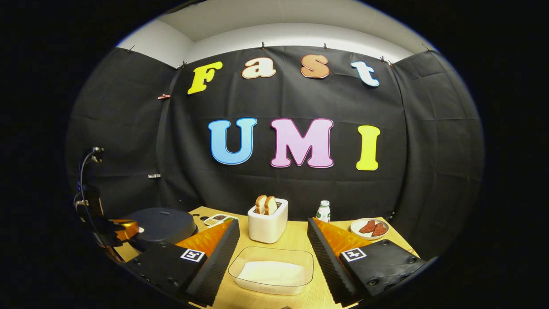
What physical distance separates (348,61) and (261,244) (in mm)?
1474

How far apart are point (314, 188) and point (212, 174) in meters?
0.66

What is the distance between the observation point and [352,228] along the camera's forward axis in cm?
53.0

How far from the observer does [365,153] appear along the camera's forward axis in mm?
778

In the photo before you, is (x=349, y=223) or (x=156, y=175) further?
(x=156, y=175)

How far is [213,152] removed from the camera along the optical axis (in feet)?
2.80

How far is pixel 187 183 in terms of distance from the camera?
2.730 feet

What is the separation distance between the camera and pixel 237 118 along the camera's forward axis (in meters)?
0.86

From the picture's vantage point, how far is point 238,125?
852mm

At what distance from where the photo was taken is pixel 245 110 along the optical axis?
85.9 centimetres

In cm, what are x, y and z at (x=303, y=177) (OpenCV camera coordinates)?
(17.3, 15.4, 82.6)

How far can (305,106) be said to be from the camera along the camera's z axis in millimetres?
831

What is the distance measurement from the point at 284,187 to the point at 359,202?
52.3 centimetres

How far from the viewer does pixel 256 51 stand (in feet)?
2.79

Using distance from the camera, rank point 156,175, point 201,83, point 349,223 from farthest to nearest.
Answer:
point 201,83 > point 156,175 > point 349,223

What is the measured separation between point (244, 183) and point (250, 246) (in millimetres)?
472

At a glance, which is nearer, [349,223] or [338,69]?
[349,223]

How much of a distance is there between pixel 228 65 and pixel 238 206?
46.20 inches

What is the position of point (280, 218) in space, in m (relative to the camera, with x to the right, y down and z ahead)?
(0.025, 0.301, 0.536)

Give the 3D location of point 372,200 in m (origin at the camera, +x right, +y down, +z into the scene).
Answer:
(0.672, 0.356, 0.759)

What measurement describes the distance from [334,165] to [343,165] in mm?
59

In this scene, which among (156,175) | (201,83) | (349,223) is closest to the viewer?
(349,223)
